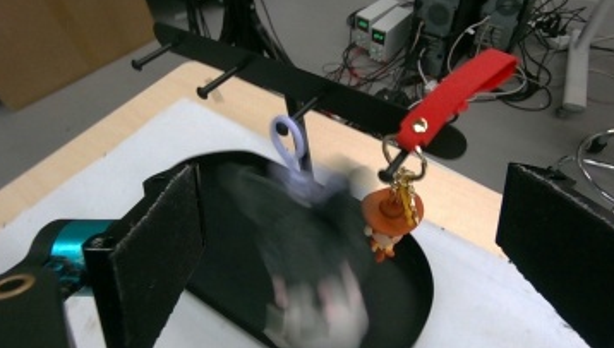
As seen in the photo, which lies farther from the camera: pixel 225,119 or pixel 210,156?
Pixel 225,119 is farther.
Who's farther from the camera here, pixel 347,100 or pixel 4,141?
The more distant is pixel 4,141.
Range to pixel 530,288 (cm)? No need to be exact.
Roughly 33 centimetres from the viewpoint.
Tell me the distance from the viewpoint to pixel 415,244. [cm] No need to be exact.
Maybe 33 centimetres.
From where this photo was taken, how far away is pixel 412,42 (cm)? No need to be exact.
Around 141 centimetres.
